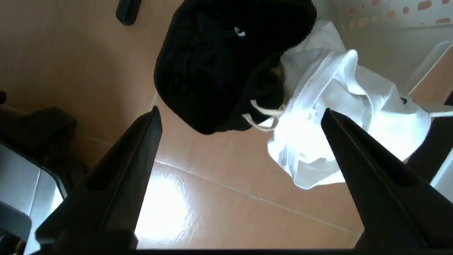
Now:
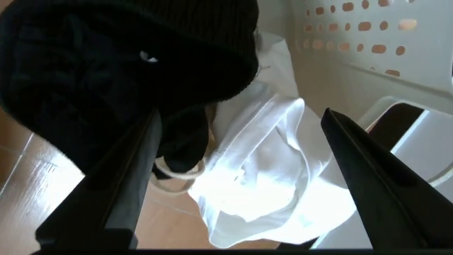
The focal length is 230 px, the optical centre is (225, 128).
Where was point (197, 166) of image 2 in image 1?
[280, 108]
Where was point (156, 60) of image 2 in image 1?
[244, 34]
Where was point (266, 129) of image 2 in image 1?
[328, 76]
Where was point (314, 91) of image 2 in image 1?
[367, 60]
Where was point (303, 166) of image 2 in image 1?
[366, 106]
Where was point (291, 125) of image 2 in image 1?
[349, 72]
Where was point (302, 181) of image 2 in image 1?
[367, 118]
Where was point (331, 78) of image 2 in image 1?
[382, 44]
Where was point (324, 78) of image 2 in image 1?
[375, 46]
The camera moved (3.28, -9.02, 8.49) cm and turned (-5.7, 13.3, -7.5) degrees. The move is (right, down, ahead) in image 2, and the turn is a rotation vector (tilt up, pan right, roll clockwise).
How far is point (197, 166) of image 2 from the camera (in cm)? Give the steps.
Match in image 1: (280, 108)
Lens distortion: small
With the camera's turn undone = (280, 108) rotated by (5.7, -13.3, 7.5) degrees = (230, 89)
Parallax in y = 89 − 166 = -77 px
Pixels from centre = 89 − 128 = -39 px
Depth = (focal length × move down − pixels from centre × move ahead) / parallax = (230 × (-9.02) − (-39) × 8.49) / (-77) = (-2074.6 − (-331.11)) / (-77) = -1743.49 / (-77) = 22.6 cm
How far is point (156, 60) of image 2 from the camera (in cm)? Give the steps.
Match in image 1: (244, 34)
Lens distortion: small
With the camera's turn undone = (244, 34) rotated by (5.7, -13.3, 7.5) degrees = (204, 6)
Parallax in y = 6 − 60 = -54 px
Pixels from centre = 6 − 128 = -122 px
Depth = (focal length × move down − pixels from centre × move ahead) / parallax = (230 × (-9.02) − (-122) × 8.49) / (-54) = (-2074.6 − (-1035.78)) / (-54) = -1038.82 / (-54) = 19.2 cm
